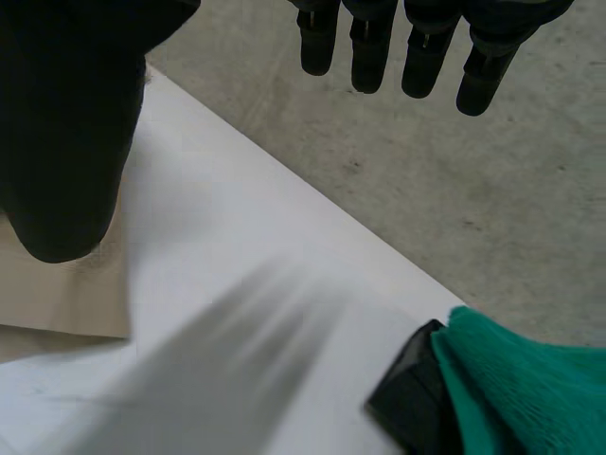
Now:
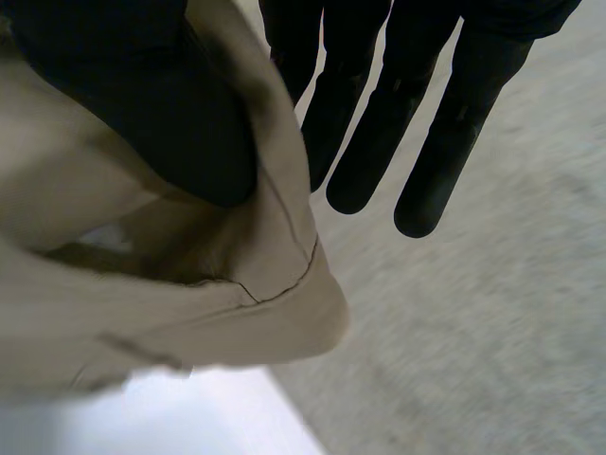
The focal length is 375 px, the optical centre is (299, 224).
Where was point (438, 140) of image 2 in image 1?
moved
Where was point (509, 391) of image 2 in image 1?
[588, 141]
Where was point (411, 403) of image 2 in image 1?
[481, 184]
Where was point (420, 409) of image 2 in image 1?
[492, 187]
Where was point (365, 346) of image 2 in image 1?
[424, 143]
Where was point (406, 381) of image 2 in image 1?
[474, 165]
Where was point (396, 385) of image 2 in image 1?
[463, 172]
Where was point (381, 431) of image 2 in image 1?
[454, 220]
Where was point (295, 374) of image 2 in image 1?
[357, 192]
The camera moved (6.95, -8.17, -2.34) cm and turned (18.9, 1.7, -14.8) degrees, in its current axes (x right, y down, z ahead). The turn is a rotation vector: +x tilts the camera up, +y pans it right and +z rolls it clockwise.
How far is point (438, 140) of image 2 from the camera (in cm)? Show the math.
In image 1: it moved, so can't triangulate
Depth ≈ 11.8 cm
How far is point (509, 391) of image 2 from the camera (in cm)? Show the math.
In image 1: (588, 141)
Lens distortion: small
Corrected for the turn = (588, 141) rotated by (-18.9, -1.7, 14.8) degrees = (570, 340)
Disparity in x = 570 - 509 = 61 px
Pixels from centre = 570 - 299 = 271 px
Depth = (focal length × move right - pixels from centre × move ahead) / disparity = (375 × 6.95 - 271 × (-2.34)) / 61 = (2606.25 - (-634.14)) / 61 = 3240.39 / 61 = 53.1 cm
